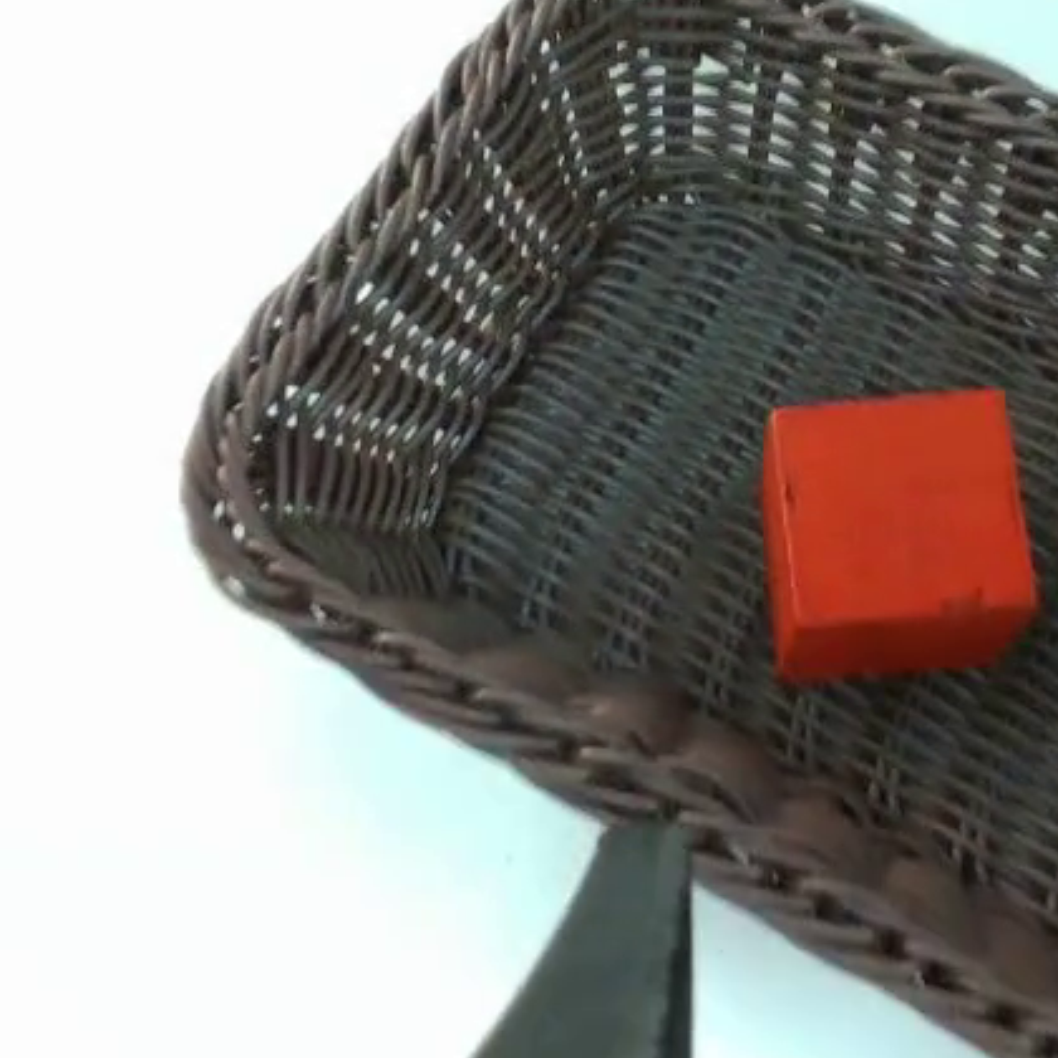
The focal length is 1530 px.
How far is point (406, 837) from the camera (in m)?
0.35
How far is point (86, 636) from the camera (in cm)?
37.1
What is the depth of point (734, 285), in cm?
38.6
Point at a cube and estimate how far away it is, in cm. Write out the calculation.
Pixel: (893, 505)
Edge pixels: (766, 547), (1024, 524)
Size in the image = √((1024 − 766)² + (547 − 524)²) = 259 px
Actual size ≈ 5.3 cm
Depth = focal length × actual size / size in the image = 1530 × 5.3 / 259 = 31.3 cm
